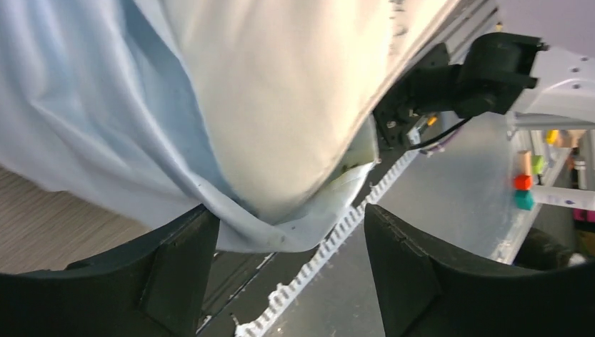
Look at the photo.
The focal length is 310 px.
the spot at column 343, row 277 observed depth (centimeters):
41.3
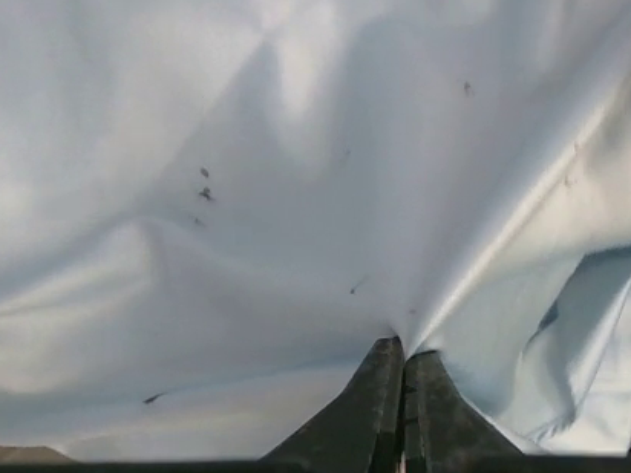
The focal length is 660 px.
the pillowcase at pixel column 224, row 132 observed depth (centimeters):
27.9
